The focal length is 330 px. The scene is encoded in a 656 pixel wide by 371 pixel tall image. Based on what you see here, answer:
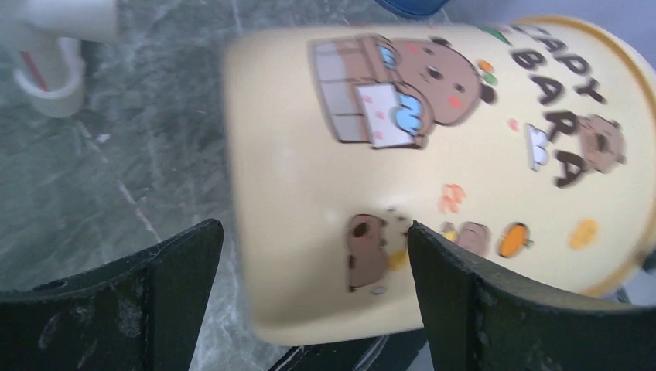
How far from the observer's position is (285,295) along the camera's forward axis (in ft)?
0.483

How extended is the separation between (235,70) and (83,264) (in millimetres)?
214

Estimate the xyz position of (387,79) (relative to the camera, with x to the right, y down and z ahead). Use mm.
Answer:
(28, -51, 157)

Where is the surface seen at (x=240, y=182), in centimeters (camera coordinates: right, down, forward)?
(-3.6, -0.2, 14.0)

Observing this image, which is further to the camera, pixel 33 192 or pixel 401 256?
pixel 33 192

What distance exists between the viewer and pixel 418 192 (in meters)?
0.149

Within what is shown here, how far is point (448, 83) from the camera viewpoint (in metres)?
0.163

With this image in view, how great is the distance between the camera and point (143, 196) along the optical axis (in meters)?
0.287

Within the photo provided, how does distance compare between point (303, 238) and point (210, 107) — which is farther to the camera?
point (210, 107)

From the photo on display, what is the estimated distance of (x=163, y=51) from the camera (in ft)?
1.044

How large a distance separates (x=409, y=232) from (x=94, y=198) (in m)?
0.256

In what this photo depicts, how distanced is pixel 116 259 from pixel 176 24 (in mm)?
231

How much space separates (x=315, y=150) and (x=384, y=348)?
1.032 ft

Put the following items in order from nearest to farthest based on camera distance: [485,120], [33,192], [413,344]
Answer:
1. [485,120]
2. [33,192]
3. [413,344]

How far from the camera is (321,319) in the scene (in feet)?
0.514

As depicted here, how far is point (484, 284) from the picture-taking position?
0.079m

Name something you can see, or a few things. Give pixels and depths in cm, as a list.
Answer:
- container [433, 154]: 15.2 cm

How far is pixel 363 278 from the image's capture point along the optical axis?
0.498 ft
